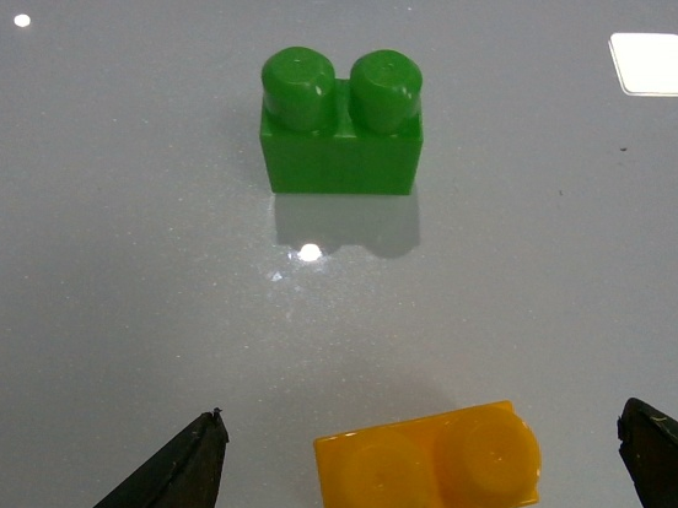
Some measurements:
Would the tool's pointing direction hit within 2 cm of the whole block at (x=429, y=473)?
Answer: No.
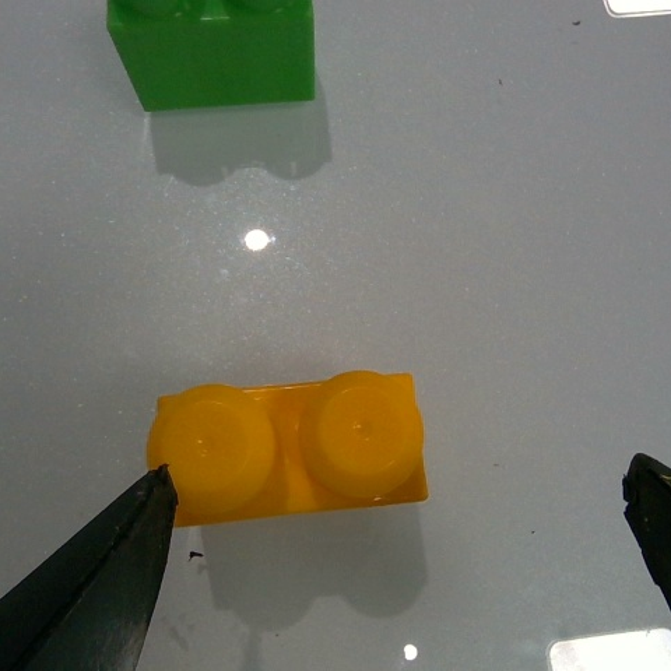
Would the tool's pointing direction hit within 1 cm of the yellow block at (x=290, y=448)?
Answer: No.
